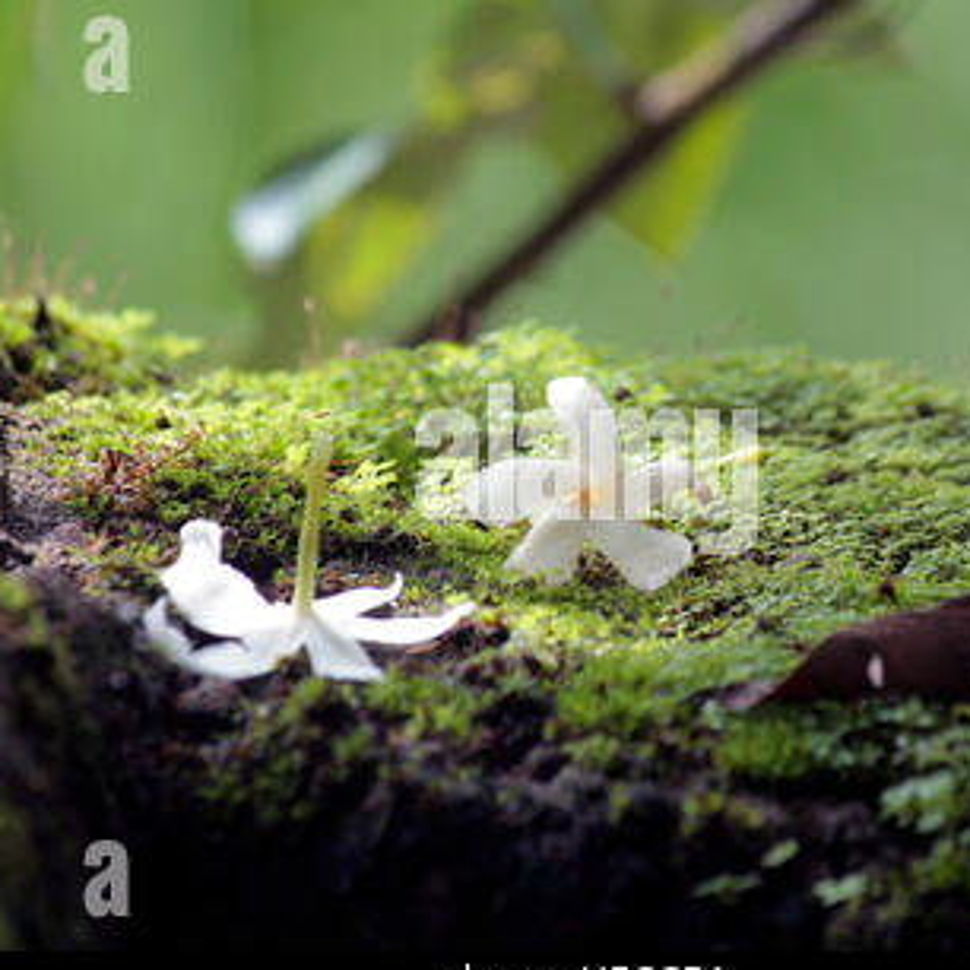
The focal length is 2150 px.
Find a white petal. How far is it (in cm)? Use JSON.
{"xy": [220, 651], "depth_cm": 17.7}
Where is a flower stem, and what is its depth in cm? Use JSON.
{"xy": [312, 521], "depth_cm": 18.1}
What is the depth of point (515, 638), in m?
0.186
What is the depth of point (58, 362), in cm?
25.2
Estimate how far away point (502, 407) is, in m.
0.236
